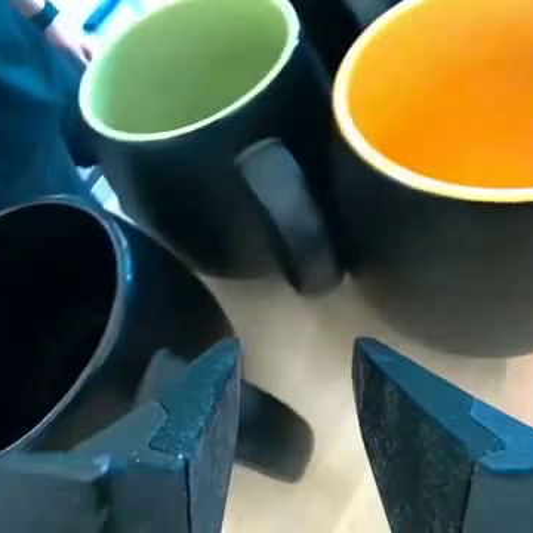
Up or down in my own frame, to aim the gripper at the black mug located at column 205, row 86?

up

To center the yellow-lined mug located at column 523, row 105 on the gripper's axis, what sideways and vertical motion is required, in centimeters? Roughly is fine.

8 centimeters to the right; 5 centimeters up

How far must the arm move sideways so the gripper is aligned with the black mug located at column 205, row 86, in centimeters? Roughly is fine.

3 centimeters to the left

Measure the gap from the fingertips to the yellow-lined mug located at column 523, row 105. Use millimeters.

119 millimeters

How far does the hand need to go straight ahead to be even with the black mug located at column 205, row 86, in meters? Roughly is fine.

0.12 meters

